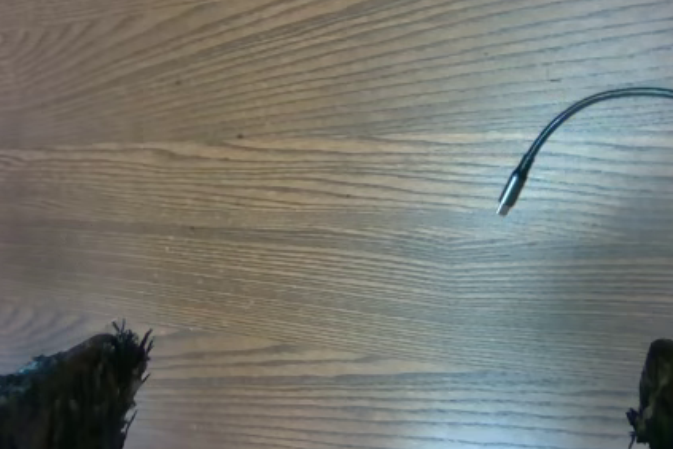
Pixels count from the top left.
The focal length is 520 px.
How far sideways must you move the gripper to be aligned with the silver-tipped plug located at column 516, row 182? A rough figure will do.

81mm right, approximately.

if the hand moves 500mm straight ahead, does it still fall short of the silver-tipped plug located at column 516, row 182
Return a boolean.

false

